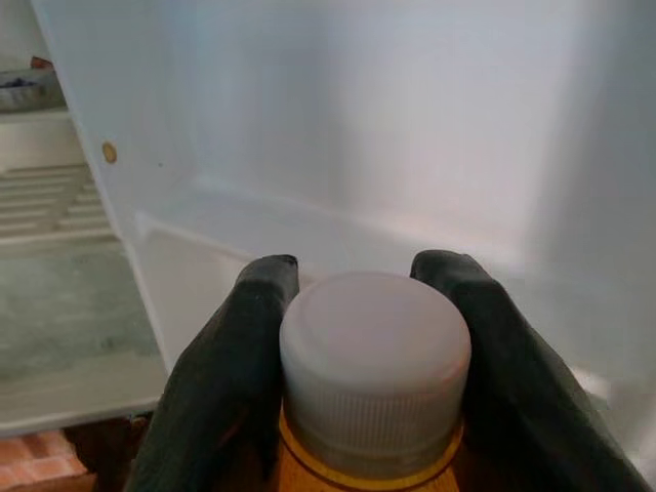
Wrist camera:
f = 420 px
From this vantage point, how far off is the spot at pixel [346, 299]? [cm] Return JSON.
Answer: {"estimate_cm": 6.8}
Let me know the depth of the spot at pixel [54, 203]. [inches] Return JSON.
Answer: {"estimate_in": 25.2}
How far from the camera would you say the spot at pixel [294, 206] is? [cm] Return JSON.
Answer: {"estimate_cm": 29.3}
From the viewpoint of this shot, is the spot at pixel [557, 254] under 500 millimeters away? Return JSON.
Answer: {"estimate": true}
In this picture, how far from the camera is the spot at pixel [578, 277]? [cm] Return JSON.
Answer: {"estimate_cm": 19.8}
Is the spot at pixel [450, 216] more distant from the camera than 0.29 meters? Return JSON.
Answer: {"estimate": false}
